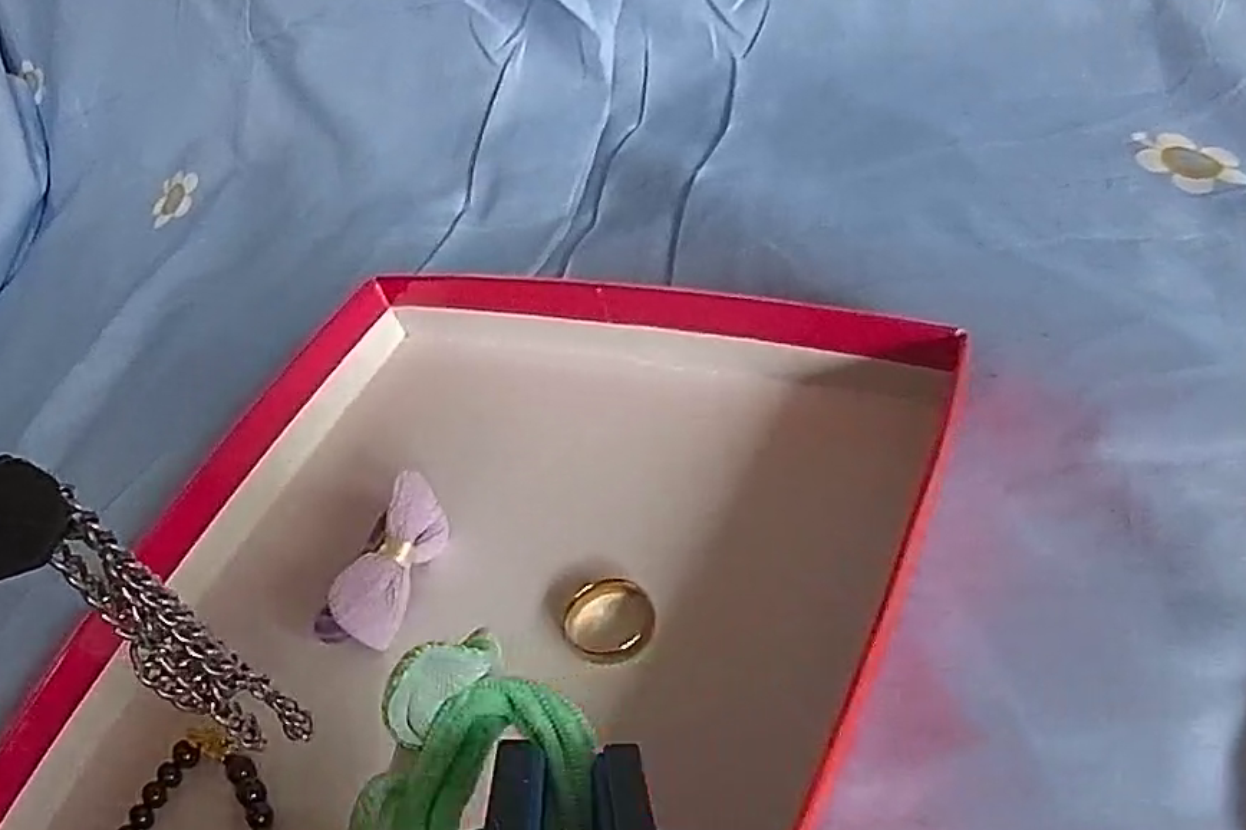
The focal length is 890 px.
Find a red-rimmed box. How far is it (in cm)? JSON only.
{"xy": [741, 457], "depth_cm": 23.9}
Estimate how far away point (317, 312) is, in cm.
39.2
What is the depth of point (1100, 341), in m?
0.205
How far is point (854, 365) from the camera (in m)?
0.232
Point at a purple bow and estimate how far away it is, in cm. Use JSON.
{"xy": [366, 599], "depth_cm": 23.1}
